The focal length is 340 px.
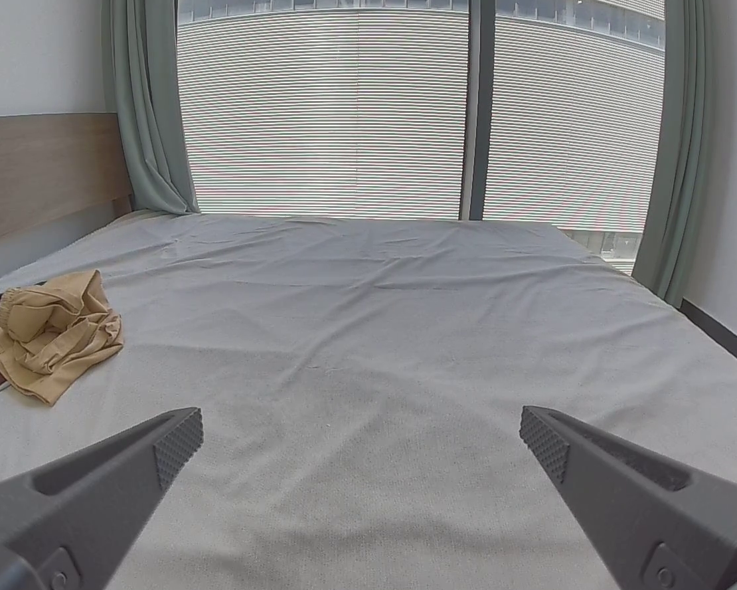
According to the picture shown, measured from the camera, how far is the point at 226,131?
4.453 ft

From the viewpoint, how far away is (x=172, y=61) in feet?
3.661

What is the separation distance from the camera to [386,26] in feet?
3.903

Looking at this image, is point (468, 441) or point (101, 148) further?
point (101, 148)

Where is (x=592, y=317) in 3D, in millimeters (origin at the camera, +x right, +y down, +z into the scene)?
(497, 63, 695)

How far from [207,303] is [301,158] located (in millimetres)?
947

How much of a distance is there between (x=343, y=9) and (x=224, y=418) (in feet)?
5.055

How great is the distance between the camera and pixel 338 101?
1.329m

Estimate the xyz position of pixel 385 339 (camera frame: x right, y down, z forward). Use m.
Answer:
(0.031, 0.082, 0.635)

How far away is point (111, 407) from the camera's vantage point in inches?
17.16

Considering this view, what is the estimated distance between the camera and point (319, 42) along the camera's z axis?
3.971 ft

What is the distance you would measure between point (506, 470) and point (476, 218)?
48.44 inches

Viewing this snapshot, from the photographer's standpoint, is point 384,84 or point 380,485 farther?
point 384,84

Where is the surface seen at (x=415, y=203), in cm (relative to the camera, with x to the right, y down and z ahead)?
(21.8, -41.6, 154.1)

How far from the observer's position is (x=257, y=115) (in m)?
1.336

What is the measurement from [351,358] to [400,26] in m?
1.388

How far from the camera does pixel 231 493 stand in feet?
1.154

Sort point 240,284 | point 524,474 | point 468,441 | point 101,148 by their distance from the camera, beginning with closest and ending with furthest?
1. point 524,474
2. point 468,441
3. point 240,284
4. point 101,148

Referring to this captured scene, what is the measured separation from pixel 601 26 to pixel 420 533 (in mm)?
1833

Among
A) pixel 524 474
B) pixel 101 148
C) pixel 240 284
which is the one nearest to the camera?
pixel 524 474

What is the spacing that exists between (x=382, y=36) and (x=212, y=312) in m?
1.301

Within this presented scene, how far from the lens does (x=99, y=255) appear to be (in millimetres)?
918
